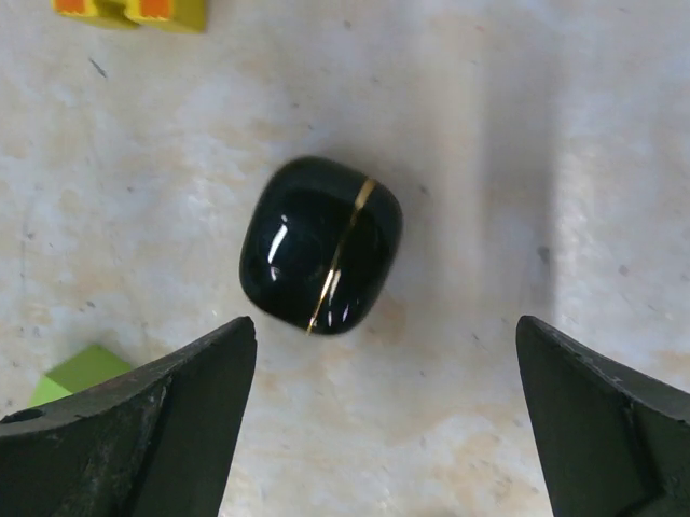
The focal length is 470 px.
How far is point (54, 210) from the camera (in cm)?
16.6
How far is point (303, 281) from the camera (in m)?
0.13
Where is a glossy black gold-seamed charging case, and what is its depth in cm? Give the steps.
Location: (320, 245)
Edge pixels: (286, 322), (352, 169)
Size in the image = sqrt((352 - 286)^2 + (322 - 169)^2) = 167 px
Real size: about 4.9 cm
Depth = focal length * real size / size in the image = 470 * 4.9 / 167 = 13.8 cm
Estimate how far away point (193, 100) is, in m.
0.15
